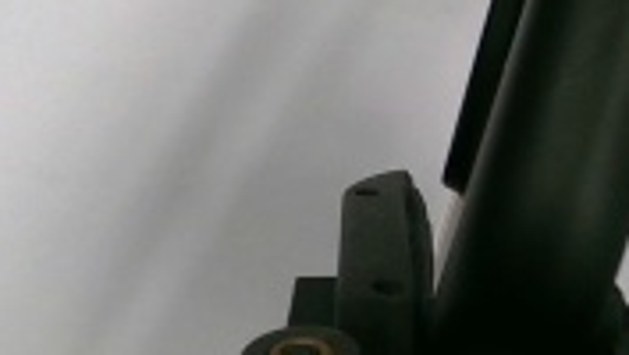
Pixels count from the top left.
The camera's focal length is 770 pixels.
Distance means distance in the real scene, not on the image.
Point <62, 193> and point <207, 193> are 4.3 centimeters apart.
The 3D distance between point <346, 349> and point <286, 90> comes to 18.7 centimeters.
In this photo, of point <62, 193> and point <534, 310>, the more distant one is point <62, 193>.
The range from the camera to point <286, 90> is 25.8 centimeters.
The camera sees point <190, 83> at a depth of 25.7 centimeters.
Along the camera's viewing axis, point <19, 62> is 25.6 centimeters out.
